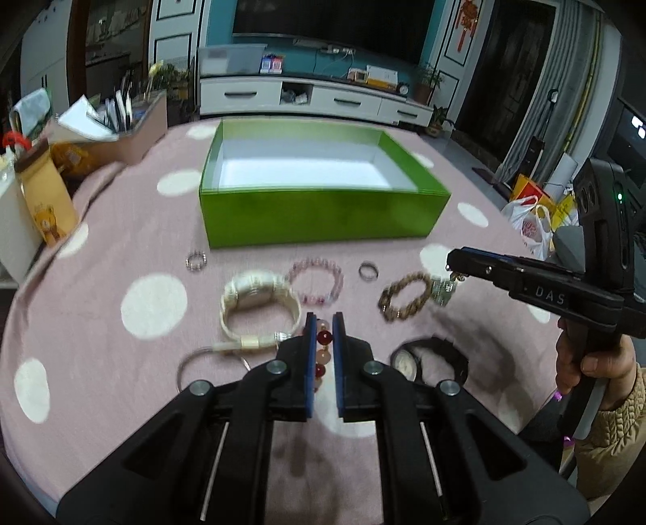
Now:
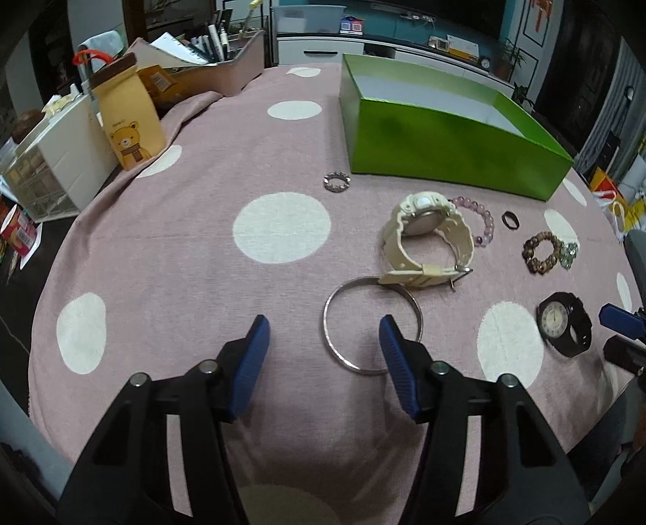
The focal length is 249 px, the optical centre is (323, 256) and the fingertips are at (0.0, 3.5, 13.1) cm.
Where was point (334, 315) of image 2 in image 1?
[187, 377]
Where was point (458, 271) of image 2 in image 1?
[276, 339]
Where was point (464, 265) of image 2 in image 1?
[283, 333]
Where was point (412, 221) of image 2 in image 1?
[239, 300]
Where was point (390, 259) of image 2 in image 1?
[222, 333]
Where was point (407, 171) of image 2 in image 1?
[264, 239]
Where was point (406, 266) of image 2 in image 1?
[228, 340]
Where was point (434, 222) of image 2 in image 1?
[267, 295]
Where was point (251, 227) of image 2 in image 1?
[132, 307]
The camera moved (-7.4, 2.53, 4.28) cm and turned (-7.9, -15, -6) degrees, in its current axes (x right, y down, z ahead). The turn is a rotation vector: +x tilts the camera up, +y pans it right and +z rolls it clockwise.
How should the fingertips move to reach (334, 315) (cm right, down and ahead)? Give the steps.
Match in image 1: (187, 377)
Lens distortion: too large to triangulate
Estimated depth ≈ 14.3 cm
Right of the camera = (x - centre x) × depth / focal length = (334 - 323) × 14.3 / 249 = 0.6 cm
Down from the camera = (y - centre y) × depth / focal length = (315 - 256) × 14.3 / 249 = 3.4 cm
Offset = (right, down, depth) - fingertips = (0.6, 3.4, 14.3) - (0.0, 3.5, 13.1) = (0.6, -0.1, 1.2) cm
Is that point where the fingertips would close? maybe
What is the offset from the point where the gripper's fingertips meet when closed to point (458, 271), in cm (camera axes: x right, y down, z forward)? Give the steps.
Match in image 1: (276, 339)
Lens distortion: too large to triangulate
Estimated depth ≈ 13.9 cm
Right of the camera ≈ 8.5 cm
Down from the camera ≈ 1.0 cm
Offset = (right, down, depth) - fingertips = (8.5, 1.0, 13.9) - (0.0, 3.5, 13.1) = (8.5, -2.5, 0.8) cm
Is that point where the fingertips would close? no
